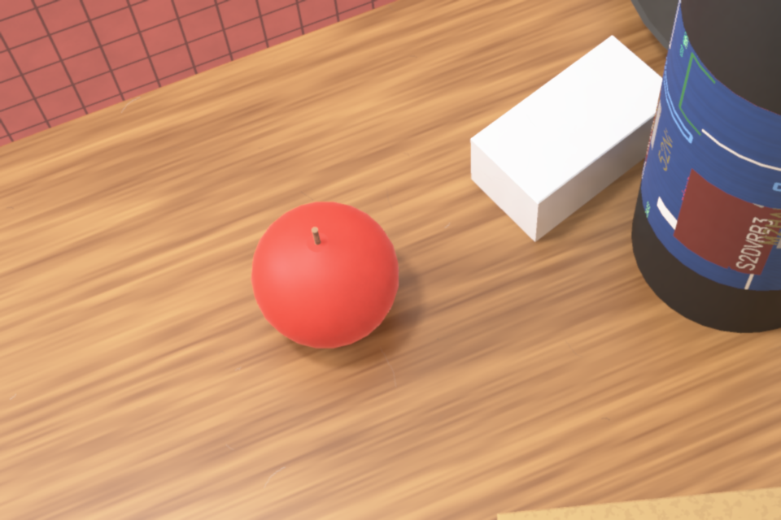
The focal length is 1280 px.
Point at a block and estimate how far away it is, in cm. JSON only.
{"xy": [568, 138], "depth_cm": 53.8}
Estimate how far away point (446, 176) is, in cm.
57.2
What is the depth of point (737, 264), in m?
0.479
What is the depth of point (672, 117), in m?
0.446
